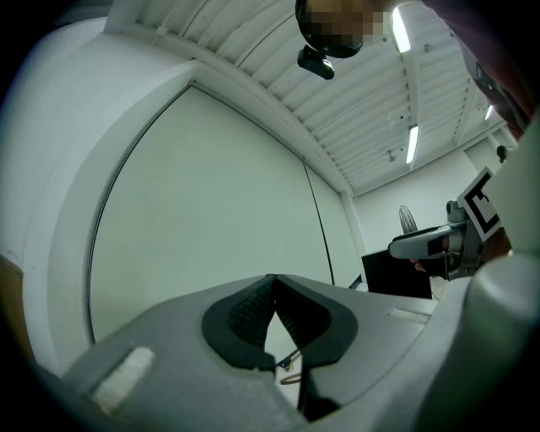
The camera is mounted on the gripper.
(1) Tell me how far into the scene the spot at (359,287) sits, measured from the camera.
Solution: Approximately 199 centimetres.
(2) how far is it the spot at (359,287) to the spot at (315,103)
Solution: Close to 319 centimetres.
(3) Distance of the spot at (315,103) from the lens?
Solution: It's about 134 centimetres away.
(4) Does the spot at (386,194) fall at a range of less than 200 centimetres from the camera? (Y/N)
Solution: N.
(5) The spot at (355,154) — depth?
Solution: Depth: 226 centimetres.
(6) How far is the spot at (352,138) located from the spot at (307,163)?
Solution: roughly 102 centimetres
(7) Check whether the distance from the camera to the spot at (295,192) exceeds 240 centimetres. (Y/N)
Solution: N.
